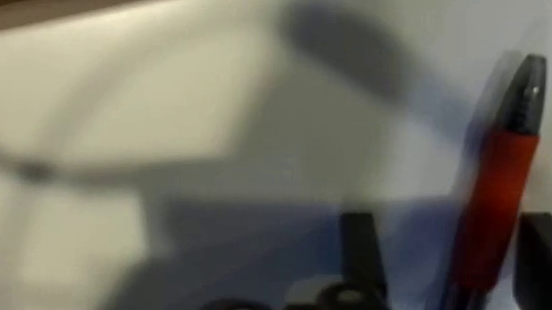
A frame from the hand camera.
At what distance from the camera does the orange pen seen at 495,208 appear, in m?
Looks like 0.160 metres.
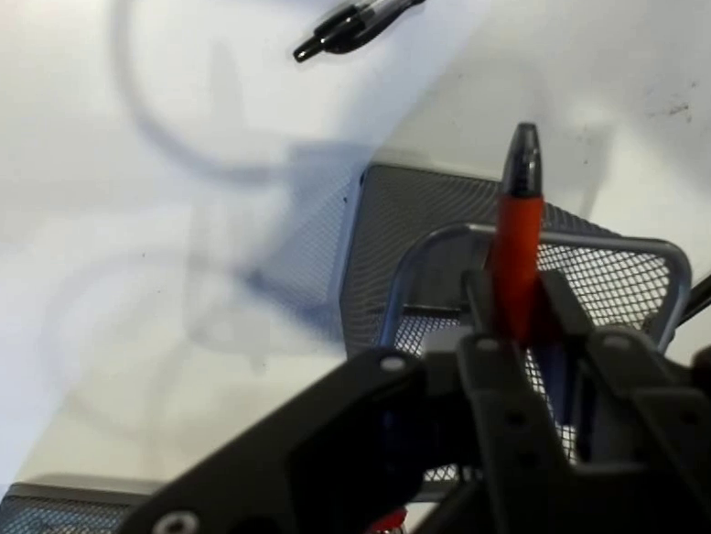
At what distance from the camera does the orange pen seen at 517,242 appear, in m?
Looks like 0.153 metres.
